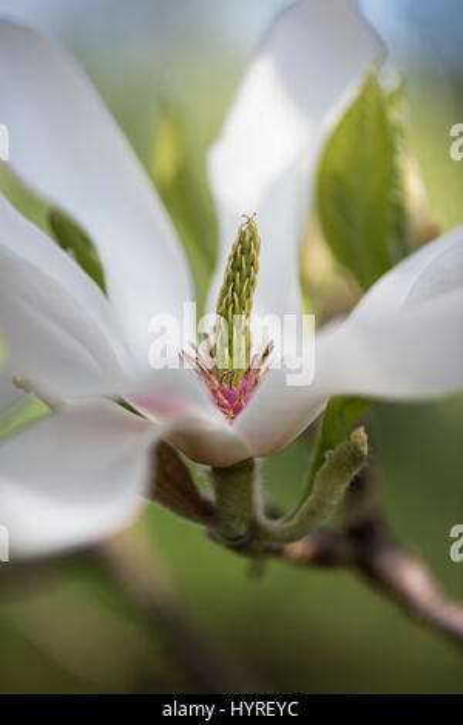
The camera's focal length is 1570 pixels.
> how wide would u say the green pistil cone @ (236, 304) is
5 mm
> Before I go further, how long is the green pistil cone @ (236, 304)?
24 mm
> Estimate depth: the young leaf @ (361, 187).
245 mm
